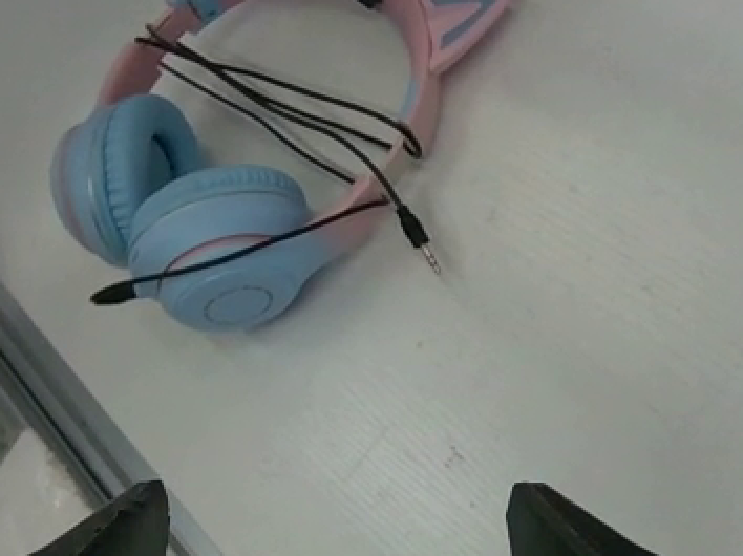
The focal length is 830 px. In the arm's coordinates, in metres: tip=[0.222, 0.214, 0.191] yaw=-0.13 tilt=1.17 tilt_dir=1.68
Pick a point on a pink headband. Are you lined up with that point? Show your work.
Pink headband: pixel (446, 17)
Where the gripper would land, going straight down: (601, 549)
Offset right in the image ~ -0.043 m
Offset up in the image ~ 0.242 m
Image right, in the arm's axes = (cos(yaw), sin(yaw)) = (cos(-0.13), sin(-0.13)) = (0.992, -0.130)
Image up, in the arm's axes = (-sin(yaw), cos(yaw)) = (0.130, 0.992)
Move = offset right * image right + offset up * image up = -0.043 * (0.992, -0.130) + 0.242 * (0.130, 0.992) = (-0.011, 0.246) m
Target = tip + move = (0.222, 0.214) + (-0.011, 0.246) = (0.211, 0.460) m
Distance to move = sqrt((-0.011)**2 + 0.246**2) = 0.246 m
Lined up (within 0.02 m)? 0.246 >= 0.02, so no
